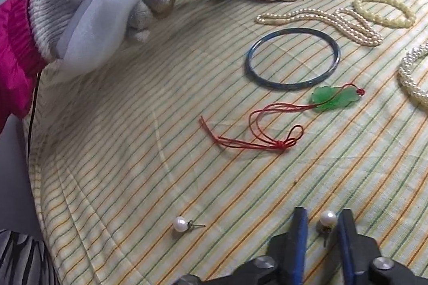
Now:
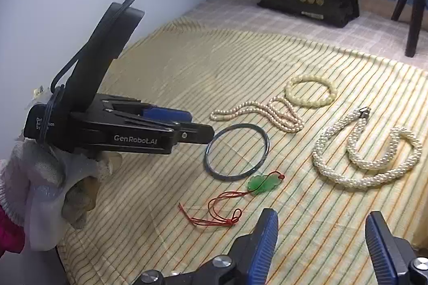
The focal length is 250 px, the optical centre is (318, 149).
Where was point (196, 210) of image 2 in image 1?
[227, 126]
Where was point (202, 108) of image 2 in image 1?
[245, 12]
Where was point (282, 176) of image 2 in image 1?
[361, 91]
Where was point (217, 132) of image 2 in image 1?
[266, 35]
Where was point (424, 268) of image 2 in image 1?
on the gripper
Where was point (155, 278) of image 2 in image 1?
on the gripper
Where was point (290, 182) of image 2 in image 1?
[371, 101]
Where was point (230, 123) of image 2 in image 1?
[284, 27]
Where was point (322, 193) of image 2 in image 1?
[415, 121]
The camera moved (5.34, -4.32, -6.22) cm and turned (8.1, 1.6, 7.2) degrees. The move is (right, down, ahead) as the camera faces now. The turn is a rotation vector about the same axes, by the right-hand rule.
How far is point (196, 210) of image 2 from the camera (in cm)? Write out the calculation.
Same point in image 1: (227, 126)
Lens distortion: too large to triangulate
Depth by eye ≈ 21.2 cm
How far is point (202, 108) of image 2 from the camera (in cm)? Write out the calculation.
Same point in image 1: (245, 12)
Lens distortion: too large to triangulate
Depth by eye ≈ 29.0 cm
